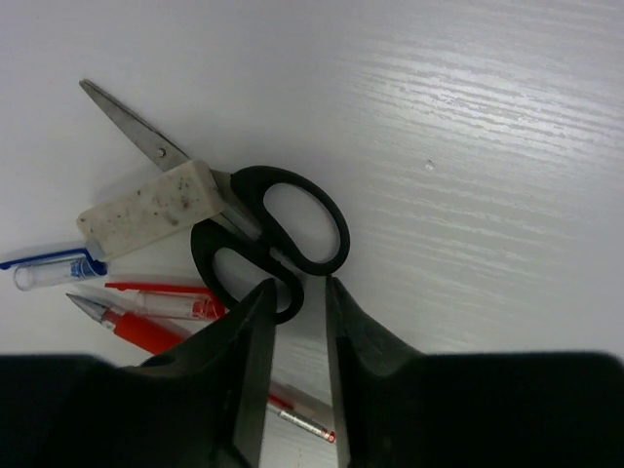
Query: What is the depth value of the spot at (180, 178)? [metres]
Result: 0.13 m.
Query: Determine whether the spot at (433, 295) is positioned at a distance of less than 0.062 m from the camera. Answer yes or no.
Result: No.
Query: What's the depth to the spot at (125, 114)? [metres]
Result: 0.14 m.
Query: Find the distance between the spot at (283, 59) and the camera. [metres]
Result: 0.14 m.
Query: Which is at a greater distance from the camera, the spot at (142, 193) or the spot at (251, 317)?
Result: The spot at (142, 193).
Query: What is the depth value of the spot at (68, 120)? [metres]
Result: 0.15 m.
